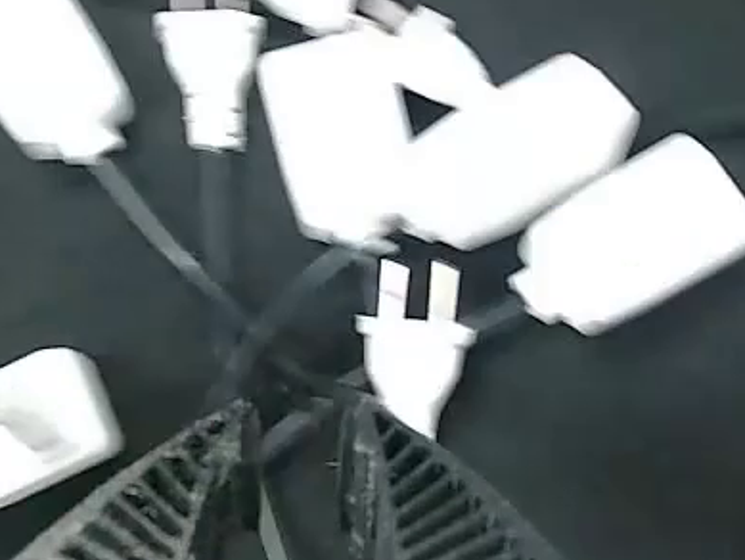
Turn the picture a quarter turn counterclockwise: would the white plug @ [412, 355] be below or above the white adapter block @ [667, 221]?
below
After turning the printed photo 360 degrees, which side of the white plug is the white adapter block @ [667, 221] on, left or right?
right
Reading the picture as a north-up map, is the white plug further south than the white adapter block @ [667, 221]?
yes
